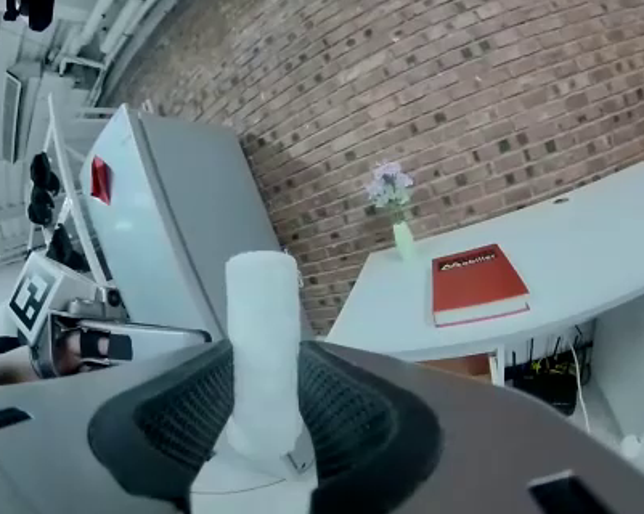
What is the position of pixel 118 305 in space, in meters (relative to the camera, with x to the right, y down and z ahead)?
(-0.205, 0.059, 0.194)

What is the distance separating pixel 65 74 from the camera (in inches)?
32.08

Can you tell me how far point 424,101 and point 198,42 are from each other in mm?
1275

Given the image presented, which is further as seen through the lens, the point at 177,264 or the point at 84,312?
the point at 177,264

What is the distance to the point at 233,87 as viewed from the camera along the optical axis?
99.3cm

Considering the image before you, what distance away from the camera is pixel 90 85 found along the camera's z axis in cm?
107.4

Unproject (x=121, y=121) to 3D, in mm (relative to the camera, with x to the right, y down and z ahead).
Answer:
(-603, -409, 500)

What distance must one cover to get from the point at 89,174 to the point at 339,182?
1.075 metres

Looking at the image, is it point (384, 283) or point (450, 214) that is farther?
point (450, 214)

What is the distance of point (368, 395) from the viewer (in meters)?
0.076

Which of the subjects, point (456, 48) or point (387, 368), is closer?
point (387, 368)

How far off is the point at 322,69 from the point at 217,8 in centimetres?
79.2

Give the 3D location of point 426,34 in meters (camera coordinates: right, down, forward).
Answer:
(0.460, -0.826, 0.703)

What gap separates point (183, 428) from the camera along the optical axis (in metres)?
0.071

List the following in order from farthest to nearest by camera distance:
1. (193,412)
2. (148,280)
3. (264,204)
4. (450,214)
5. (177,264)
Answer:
1. (264,204)
2. (450,214)
3. (148,280)
4. (177,264)
5. (193,412)

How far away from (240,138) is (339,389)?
4.148 feet

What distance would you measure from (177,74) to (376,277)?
1.589 m

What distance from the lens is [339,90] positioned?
0.882m

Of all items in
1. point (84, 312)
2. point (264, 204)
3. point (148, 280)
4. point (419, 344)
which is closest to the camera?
point (84, 312)

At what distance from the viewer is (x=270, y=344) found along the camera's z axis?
107 millimetres

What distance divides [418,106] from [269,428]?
105.4 cm

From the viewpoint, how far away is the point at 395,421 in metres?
0.063

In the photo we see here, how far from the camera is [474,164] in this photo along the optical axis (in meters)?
0.847
